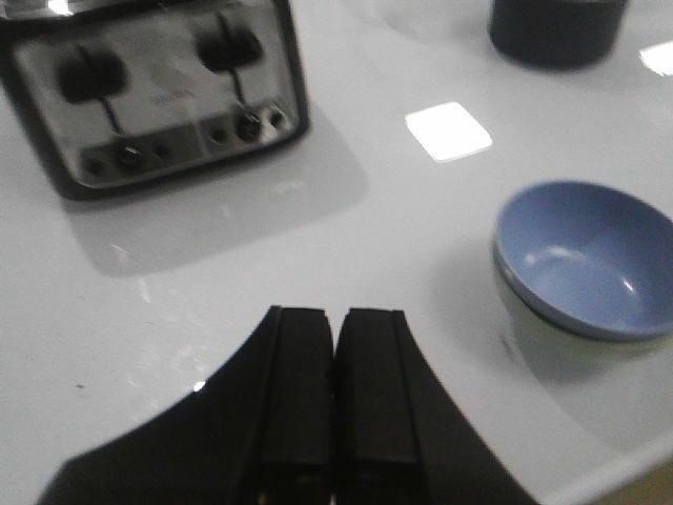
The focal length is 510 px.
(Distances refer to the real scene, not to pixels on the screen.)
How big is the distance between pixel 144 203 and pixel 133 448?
0.474m

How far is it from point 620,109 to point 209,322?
1.660 ft

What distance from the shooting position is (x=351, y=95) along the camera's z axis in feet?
2.113

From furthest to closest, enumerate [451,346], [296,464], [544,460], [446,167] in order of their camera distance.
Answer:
[446,167] > [451,346] > [544,460] > [296,464]

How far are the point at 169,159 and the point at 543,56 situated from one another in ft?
1.544

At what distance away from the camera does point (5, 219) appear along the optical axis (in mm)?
500

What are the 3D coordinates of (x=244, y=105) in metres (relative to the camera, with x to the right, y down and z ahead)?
(-0.089, -0.118, 0.494)

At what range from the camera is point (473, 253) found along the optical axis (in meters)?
0.447

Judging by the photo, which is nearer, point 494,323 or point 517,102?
point 494,323

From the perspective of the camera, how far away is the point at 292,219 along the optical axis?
486 mm

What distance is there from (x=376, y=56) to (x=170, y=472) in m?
0.703

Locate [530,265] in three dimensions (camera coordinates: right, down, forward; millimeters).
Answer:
(151, 29, 404)

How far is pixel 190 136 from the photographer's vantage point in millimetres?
491

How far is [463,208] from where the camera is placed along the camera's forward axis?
19.19 inches

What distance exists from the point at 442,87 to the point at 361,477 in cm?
62.3

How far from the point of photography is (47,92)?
1.369 ft

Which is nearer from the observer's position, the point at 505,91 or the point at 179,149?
the point at 179,149

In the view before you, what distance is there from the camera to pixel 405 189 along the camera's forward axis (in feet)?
1.676

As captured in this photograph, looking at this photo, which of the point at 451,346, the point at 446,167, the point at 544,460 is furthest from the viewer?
the point at 446,167

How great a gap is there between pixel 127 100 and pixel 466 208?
0.319 m

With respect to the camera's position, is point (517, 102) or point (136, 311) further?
point (517, 102)

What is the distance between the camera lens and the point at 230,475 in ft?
0.206

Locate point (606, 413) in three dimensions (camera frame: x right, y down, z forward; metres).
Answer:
(0.177, 0.122, 0.343)
